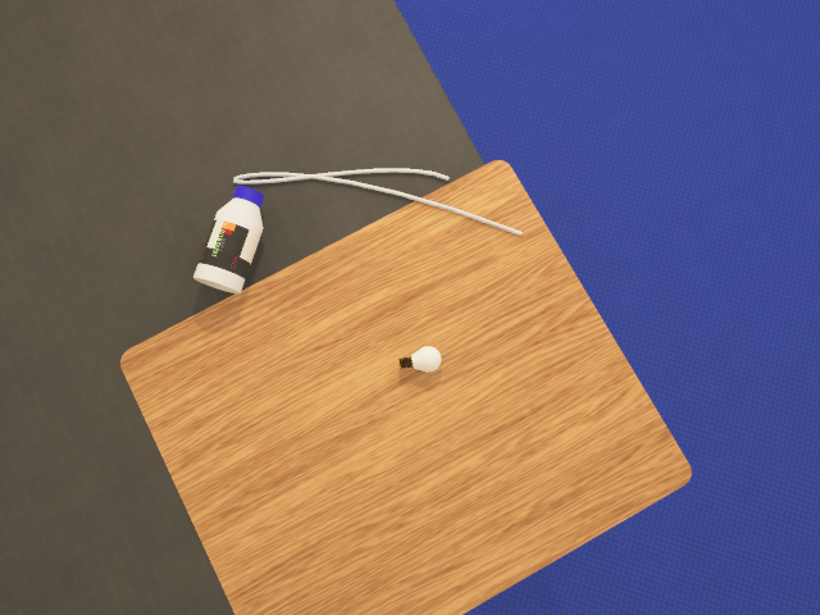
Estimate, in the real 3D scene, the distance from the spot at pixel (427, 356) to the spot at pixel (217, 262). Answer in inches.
9
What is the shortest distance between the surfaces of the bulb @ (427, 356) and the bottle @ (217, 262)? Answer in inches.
7
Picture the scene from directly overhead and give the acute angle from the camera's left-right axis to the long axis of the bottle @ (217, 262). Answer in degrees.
73
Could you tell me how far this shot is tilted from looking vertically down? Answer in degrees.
10
